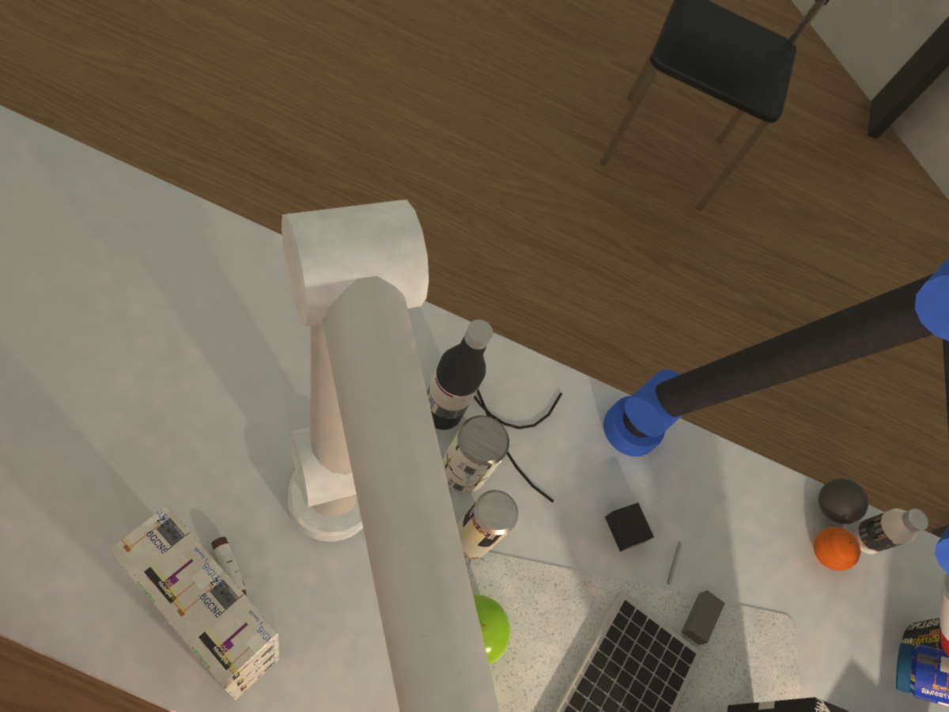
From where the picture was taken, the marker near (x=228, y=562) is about 86.6 cm away.
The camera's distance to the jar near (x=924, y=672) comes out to 86.1 cm.
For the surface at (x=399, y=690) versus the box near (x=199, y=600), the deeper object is the box near (x=199, y=600).
